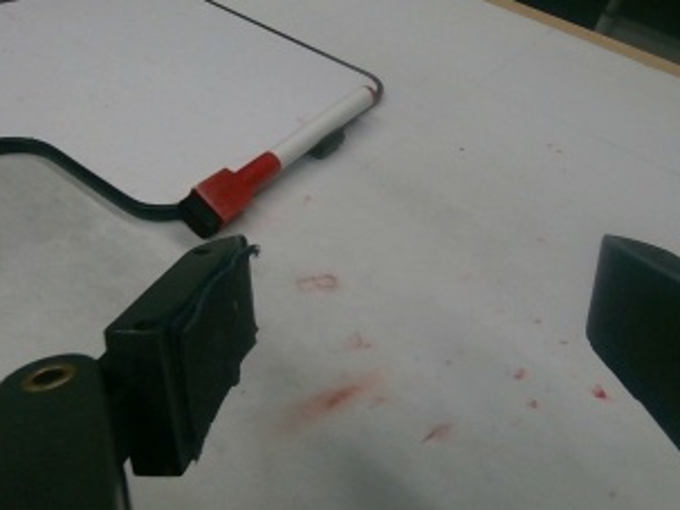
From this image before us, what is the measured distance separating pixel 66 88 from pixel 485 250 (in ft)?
0.677

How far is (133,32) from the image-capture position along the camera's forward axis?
28.5 centimetres

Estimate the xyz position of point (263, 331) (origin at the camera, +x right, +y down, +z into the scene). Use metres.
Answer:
(-0.024, 0.025, 0.161)

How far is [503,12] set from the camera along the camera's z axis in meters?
0.403

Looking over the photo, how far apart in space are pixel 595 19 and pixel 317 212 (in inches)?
64.98

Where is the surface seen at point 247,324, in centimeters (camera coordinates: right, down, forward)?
(-1.8, 1.4, 9.8)

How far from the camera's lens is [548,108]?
0.292m

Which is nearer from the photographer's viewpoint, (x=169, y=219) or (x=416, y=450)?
(x=416, y=450)

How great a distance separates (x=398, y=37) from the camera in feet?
1.108

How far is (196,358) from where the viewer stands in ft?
0.244

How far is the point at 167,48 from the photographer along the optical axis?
0.278 meters

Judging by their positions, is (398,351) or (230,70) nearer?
(398,351)

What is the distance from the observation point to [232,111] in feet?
0.793

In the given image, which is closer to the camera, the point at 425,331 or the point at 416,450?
the point at 416,450

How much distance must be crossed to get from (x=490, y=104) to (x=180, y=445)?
26.9 cm

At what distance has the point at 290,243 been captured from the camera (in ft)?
0.622

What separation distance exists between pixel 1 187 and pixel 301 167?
4.50 inches

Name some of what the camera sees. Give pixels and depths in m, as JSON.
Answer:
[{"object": "red cap", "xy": [234, 196], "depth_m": 0.188}]
